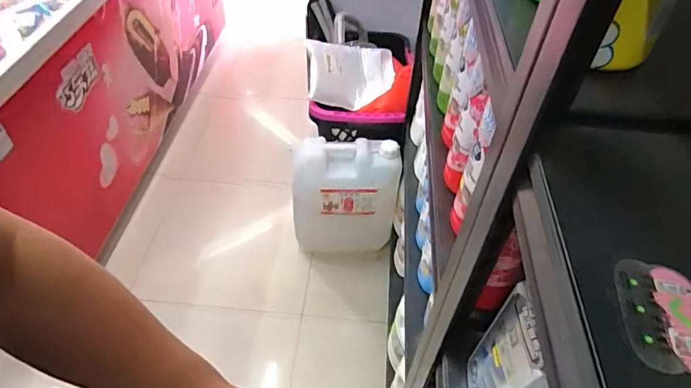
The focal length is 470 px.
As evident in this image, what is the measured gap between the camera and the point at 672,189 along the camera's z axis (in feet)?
1.54

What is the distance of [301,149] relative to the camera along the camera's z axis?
4.929 feet

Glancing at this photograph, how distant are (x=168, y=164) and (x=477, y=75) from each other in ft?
5.55

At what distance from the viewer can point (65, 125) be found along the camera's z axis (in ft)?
4.87

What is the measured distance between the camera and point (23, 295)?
1.177 ft

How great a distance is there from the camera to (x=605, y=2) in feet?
0.95

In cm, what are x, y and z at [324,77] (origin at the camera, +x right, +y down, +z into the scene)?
(-7.3, -39.6, 158.9)

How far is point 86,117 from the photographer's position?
1.58m

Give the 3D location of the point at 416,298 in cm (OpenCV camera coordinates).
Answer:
(16.5, 24.3, 108.2)

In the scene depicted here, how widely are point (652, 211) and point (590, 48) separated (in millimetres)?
248

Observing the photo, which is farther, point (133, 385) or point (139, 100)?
point (139, 100)

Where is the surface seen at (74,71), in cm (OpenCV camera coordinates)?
(-84.3, -38.3, 145.5)

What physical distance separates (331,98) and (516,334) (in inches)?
48.98

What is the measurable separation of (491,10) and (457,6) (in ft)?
0.81

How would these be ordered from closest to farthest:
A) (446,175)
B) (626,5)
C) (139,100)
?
(626,5) < (446,175) < (139,100)

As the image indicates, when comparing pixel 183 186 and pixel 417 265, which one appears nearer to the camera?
pixel 417 265

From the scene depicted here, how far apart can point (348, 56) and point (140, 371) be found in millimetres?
1448

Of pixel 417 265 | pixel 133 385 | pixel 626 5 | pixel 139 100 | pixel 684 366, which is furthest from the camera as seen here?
pixel 139 100

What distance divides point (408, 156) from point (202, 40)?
5.606 feet

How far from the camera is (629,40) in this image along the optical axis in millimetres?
401

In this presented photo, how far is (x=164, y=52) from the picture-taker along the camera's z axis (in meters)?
2.06

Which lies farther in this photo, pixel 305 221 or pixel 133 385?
pixel 305 221

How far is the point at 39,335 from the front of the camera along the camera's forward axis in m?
0.38
